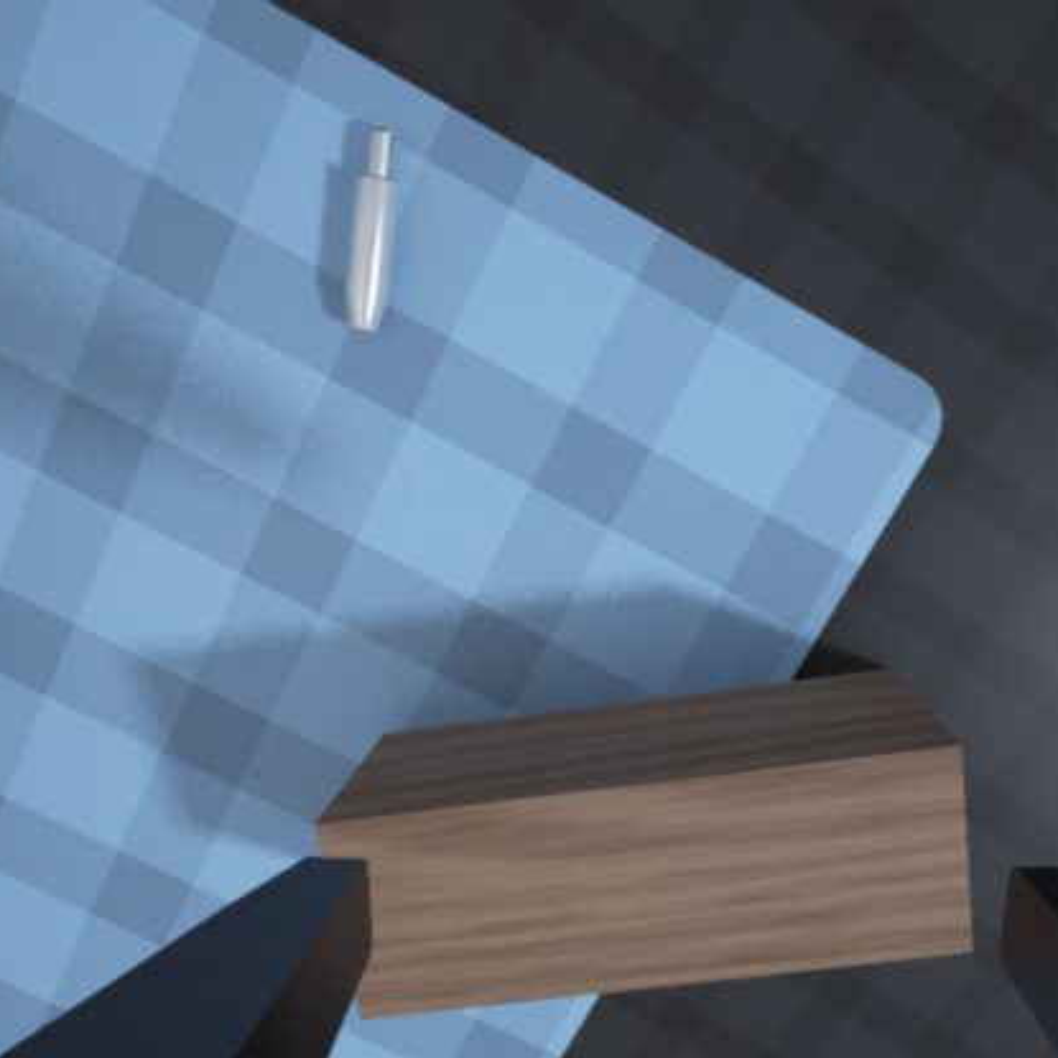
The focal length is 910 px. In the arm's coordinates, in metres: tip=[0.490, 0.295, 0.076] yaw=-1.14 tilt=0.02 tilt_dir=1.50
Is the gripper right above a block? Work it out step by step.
Block: at (656, 845)
Where the gripper would land: (665, 661)
Gap right in the image ≈ -0.003 m
Gap up in the image ≈ -0.025 m
Image right, in the arm's axes = (cos(yaw), sin(yaw)) = (cos(-1.14), sin(-1.14)) = (0.418, -0.909)
Image up, in the arm's axes = (-sin(yaw), cos(yaw)) = (0.909, 0.418)
Move = gap right · image right + gap up · image up = -0.003 · (0.418, -0.909) + (-0.025) · (0.909, 0.418) = (-0.024, -0.008) m
Target = tip + move = (0.490, 0.295) + (-0.024, -0.008) = (0.466, 0.287) m
Distance to move = √((-0.024)² + (-0.008)²) = 0.025 m
Lined up (within 0.02 m)? 0.025 ≥ 0.02, so no
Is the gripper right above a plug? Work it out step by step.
Plug: at (373, 235)
Where the gripper would land: (665, 661)
Gap right in the image ≈ -0.070 m
Gap up in the image ≈ 0.102 m
Image right, in the arm's axes = (cos(yaw), sin(yaw)) = (cos(-1.14), sin(-1.14)) = (0.418, -0.909)
Image up, in the arm's axes = (-sin(yaw), cos(yaw)) = (0.909, 0.418)
Move = gap right · image right + gap up · image up = -0.070 · (0.418, -0.909) + 0.102 · (0.909, 0.418) = (0.063, 0.106) m
Target = tip + move = (0.490, 0.295) + (0.063, 0.106) = (0.553, 0.401) m
Distance to move = √(0.063² + 0.106²) = 0.123 m
Lined up (within 0.02 m)? 0.123 ≥ 0.02, so no
